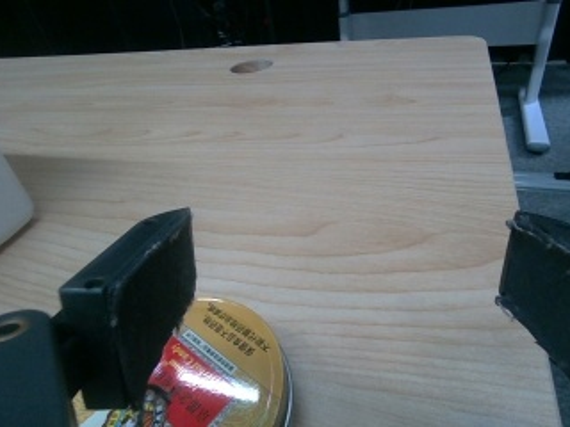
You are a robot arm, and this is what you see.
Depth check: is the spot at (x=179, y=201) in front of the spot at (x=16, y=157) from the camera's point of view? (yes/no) yes
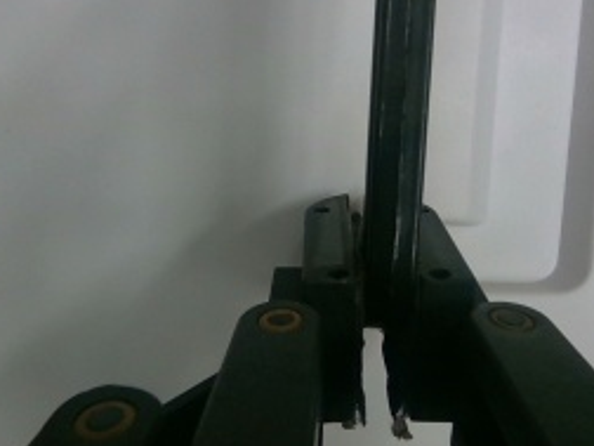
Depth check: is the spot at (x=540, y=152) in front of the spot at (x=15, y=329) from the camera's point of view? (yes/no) no
